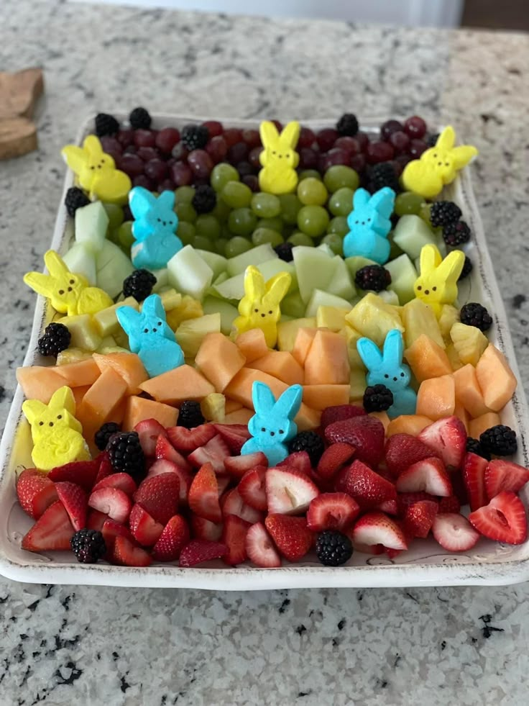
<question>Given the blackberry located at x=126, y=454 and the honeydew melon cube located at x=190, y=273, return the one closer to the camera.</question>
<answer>The blackberry</answer>
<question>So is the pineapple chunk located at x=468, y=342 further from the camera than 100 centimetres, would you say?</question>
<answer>Nope</answer>
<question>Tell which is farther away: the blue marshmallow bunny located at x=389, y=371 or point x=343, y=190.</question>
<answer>Point x=343, y=190</answer>
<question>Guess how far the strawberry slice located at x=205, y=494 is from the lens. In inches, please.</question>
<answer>27.1 inches</answer>
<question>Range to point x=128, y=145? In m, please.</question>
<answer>0.942 metres</answer>
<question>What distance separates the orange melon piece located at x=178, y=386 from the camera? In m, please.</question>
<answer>0.755 metres</answer>
